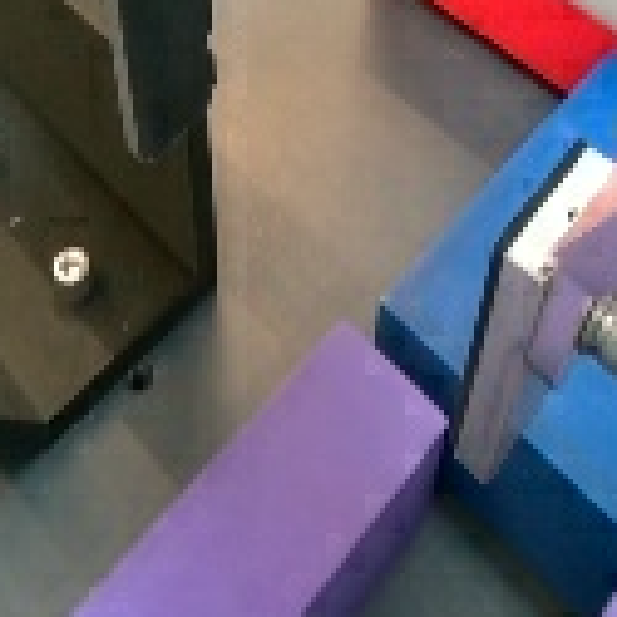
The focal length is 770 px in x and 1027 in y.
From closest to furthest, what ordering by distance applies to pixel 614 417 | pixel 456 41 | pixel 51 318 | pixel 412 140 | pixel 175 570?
pixel 175 570 → pixel 614 417 → pixel 51 318 → pixel 412 140 → pixel 456 41

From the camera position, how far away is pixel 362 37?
27.6cm

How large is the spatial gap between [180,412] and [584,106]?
12.3 centimetres

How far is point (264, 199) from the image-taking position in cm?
23.4

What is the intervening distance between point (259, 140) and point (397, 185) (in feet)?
0.15

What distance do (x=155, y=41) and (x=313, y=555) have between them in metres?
0.09

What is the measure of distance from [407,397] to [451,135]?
0.11 metres

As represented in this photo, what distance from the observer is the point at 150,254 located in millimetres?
213

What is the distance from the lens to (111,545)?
0.576 ft

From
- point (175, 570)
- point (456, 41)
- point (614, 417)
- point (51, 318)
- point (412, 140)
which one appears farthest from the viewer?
point (456, 41)

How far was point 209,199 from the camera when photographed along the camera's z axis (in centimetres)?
19.7

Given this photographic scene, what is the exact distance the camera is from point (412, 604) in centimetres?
17.1

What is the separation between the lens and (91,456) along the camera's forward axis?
18.7 centimetres

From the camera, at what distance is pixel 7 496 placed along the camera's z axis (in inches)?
7.12

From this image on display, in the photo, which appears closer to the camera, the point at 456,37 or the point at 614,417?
the point at 614,417

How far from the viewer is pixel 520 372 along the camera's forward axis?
0.13m

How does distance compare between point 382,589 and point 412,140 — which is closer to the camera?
point 382,589

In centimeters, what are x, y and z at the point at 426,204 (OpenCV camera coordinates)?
(3.5, -2.3, 23.5)

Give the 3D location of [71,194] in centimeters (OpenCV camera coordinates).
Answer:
(-6.8, -2.4, 22.3)

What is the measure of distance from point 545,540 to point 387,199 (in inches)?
3.79

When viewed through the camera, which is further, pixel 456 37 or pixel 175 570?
pixel 456 37

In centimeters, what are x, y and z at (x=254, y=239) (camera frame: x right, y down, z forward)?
(-1.6, -1.5, 22.6)
